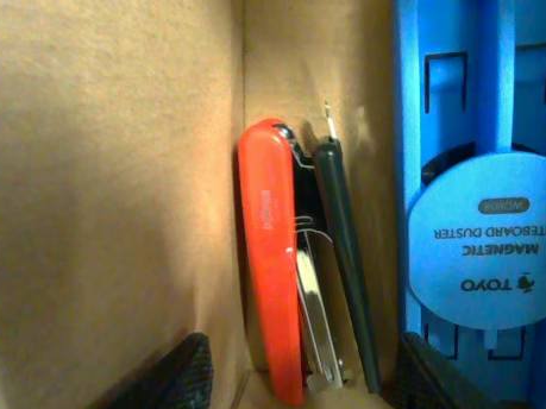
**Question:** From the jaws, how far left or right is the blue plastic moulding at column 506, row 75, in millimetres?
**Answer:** right 50 millimetres

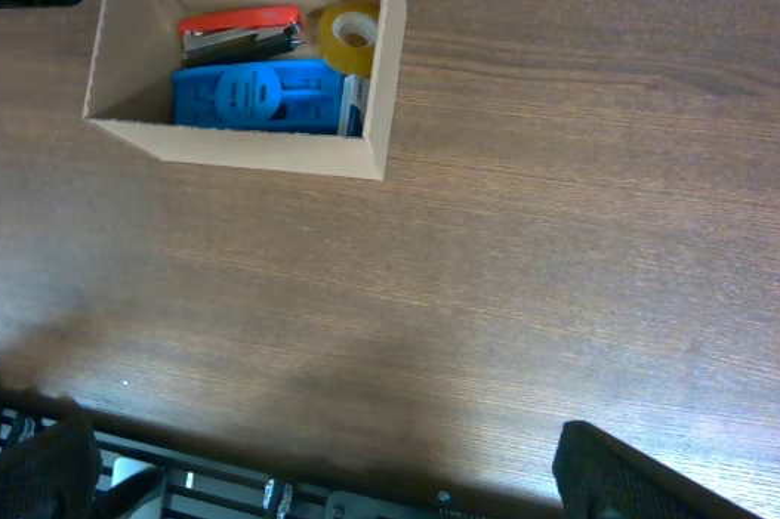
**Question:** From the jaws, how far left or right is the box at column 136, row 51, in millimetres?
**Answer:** left 146 millimetres

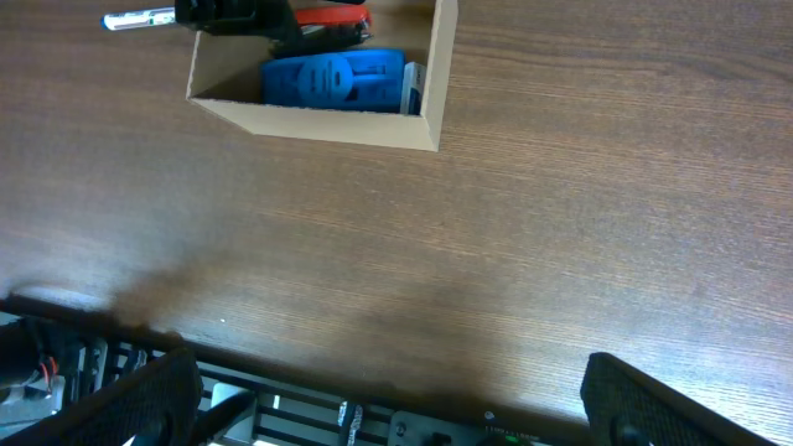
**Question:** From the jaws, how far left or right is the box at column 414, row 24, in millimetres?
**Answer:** right 18 millimetres

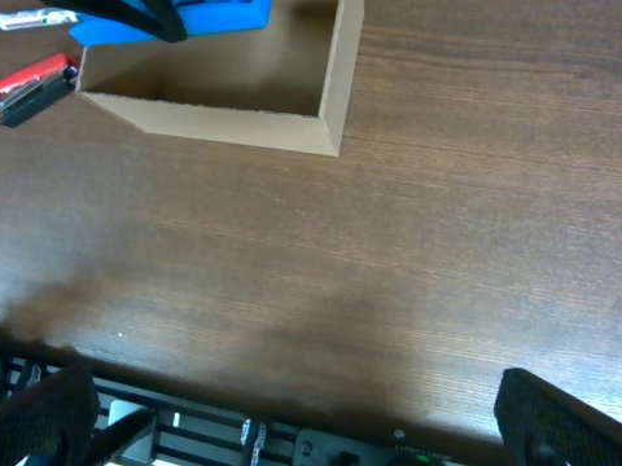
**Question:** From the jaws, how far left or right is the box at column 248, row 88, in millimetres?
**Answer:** left 50 millimetres

